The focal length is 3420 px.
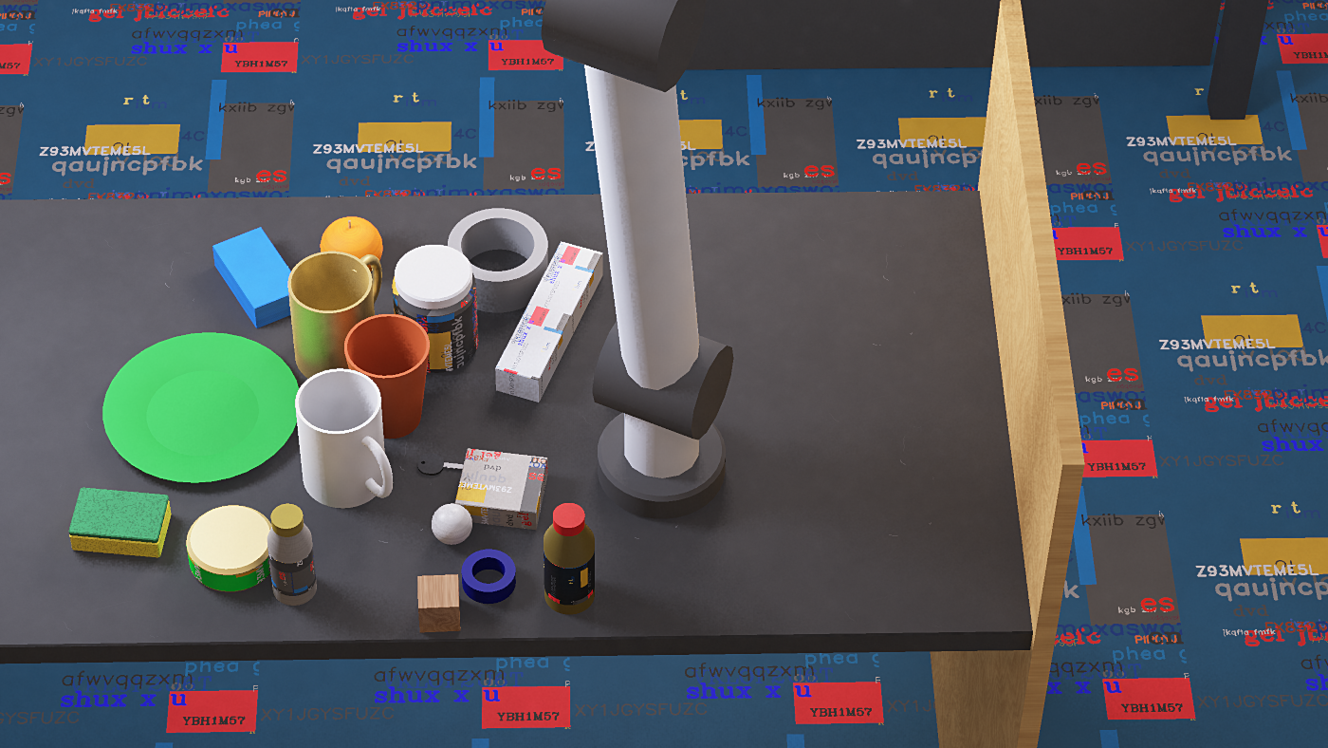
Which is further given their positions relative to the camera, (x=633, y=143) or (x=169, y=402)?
(x=169, y=402)

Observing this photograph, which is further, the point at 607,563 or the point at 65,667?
the point at 65,667

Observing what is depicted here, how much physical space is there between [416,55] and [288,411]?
154.6 centimetres

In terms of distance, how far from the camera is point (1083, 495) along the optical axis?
4.386 meters

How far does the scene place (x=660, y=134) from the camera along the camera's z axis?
2.915 metres

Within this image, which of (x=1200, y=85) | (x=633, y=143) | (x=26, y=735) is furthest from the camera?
(x=1200, y=85)

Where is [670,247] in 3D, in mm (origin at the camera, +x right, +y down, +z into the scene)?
(6, -113, 3057)

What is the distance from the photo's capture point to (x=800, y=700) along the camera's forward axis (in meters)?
4.169

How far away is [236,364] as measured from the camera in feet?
11.410

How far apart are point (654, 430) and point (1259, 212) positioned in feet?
5.464

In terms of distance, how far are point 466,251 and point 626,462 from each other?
0.342m

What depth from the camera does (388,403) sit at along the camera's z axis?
3376 millimetres

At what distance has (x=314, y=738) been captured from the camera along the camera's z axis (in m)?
4.122

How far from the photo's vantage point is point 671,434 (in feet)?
10.847

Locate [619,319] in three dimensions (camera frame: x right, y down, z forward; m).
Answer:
(-0.041, -0.051, 3.184)

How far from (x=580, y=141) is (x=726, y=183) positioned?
218 mm

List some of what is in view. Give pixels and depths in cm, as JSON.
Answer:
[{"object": "bottle", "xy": [569, 561], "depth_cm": 322.4}]

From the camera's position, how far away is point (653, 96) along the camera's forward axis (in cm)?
286.6
